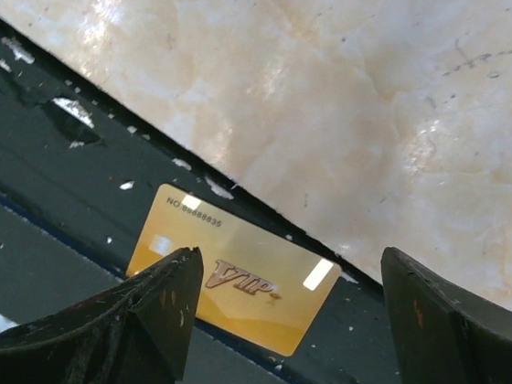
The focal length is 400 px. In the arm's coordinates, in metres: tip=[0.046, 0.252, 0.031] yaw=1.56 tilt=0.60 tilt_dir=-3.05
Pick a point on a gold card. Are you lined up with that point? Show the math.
Gold card: at (270, 280)
Where the gripper would land if lowered vertically: (292, 233)
Gap right in the picture: about -0.010 m
Gap up in the picture: about -0.022 m
Picture right, in the arm's axes = (cos(yaw), sin(yaw)) = (cos(1.56), sin(1.56)) = (0.011, 1.000)
Picture up, in the arm's axes = (-sin(yaw), cos(yaw)) = (-1.000, 0.011)
Move = gap right * picture right + gap up * picture up = -0.010 * (0.011, 1.000) + (-0.022) * (-1.000, 0.011) = (0.022, -0.010) m
Target = tip + move = (0.046, 0.252) + (0.022, -0.010) = (0.068, 0.242) m
Distance to move = sqrt(0.022^2 + (-0.010)^2) = 0.024 m
Lined up (within 0.02 m)? 0.024 >= 0.02, so no
